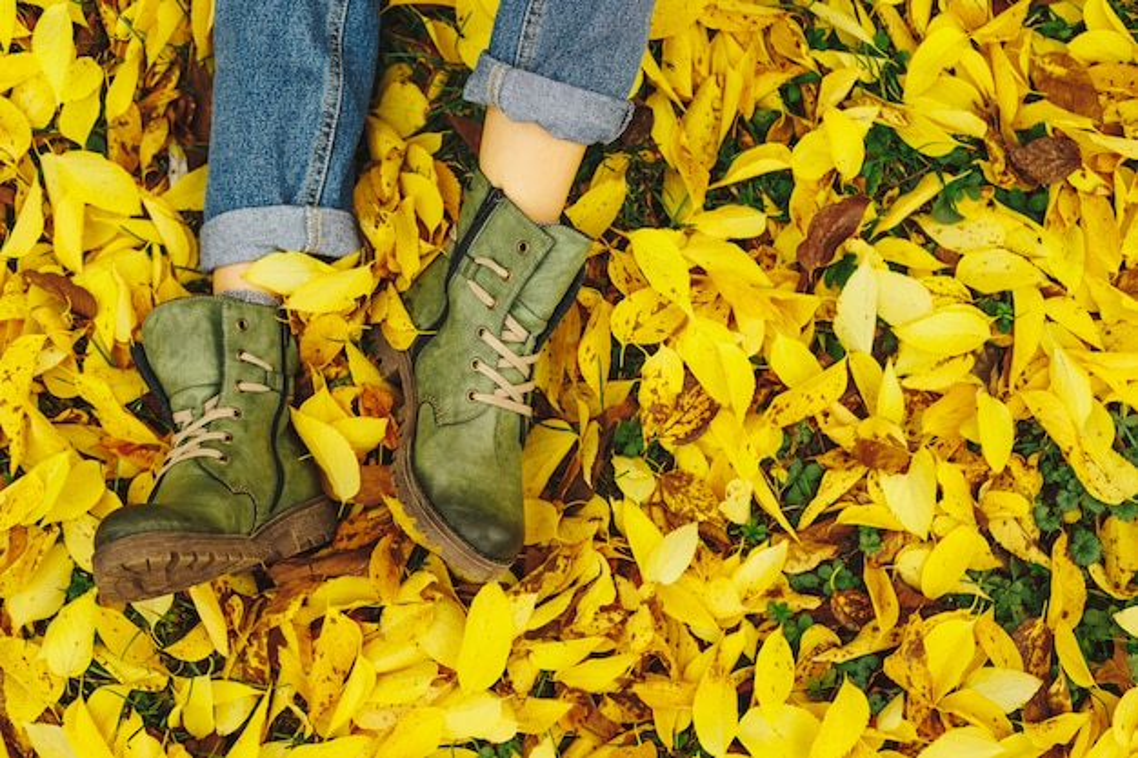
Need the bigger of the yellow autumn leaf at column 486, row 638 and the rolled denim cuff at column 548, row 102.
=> rolled denim cuff
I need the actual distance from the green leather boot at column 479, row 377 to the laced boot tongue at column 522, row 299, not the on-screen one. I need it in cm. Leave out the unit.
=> 8
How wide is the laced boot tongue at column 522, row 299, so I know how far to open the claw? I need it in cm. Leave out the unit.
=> 8
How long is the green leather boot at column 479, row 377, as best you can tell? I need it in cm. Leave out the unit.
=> 31
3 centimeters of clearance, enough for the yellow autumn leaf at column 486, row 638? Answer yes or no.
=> No
